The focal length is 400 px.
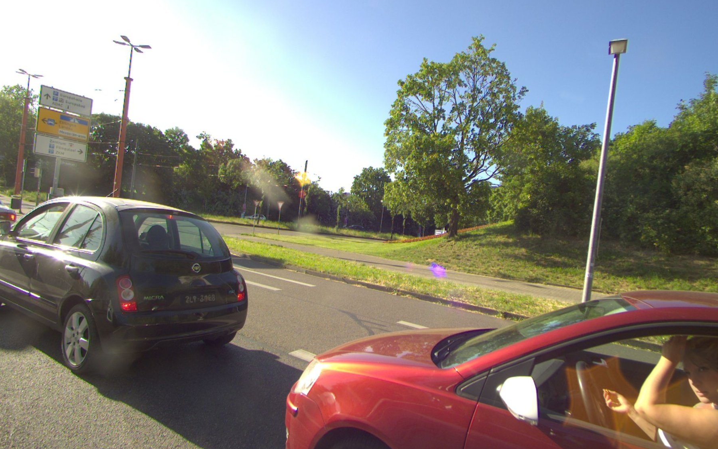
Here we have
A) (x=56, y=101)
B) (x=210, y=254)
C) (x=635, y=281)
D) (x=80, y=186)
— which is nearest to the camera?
(x=210, y=254)

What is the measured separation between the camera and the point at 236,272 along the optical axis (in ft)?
15.0

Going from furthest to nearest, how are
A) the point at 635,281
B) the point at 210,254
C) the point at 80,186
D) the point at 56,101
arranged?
the point at 80,186 → the point at 56,101 → the point at 635,281 → the point at 210,254

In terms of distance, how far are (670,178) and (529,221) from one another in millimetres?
6492

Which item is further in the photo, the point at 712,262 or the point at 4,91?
the point at 4,91

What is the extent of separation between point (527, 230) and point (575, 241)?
3.01m

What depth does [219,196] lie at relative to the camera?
7371 cm

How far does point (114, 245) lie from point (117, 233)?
162 mm

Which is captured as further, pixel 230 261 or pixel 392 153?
pixel 392 153

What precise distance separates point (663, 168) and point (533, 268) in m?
8.11

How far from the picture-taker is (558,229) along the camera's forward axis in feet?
67.4

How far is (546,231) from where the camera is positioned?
67.3ft

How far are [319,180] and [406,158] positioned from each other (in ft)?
133

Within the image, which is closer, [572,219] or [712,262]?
[712,262]

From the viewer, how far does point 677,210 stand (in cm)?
1807

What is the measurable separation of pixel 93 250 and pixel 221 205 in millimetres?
73312

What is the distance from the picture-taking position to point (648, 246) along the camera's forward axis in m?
17.5

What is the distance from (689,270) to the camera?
1539 cm

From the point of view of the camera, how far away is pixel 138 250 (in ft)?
11.5

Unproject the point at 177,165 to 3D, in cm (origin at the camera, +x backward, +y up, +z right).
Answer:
(-6604, 948, -3031)

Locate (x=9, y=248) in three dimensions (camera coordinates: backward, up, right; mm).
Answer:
(-4278, -250, -3823)

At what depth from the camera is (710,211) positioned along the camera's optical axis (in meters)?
16.3

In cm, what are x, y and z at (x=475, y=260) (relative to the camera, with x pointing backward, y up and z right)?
(-1974, -169, 580)
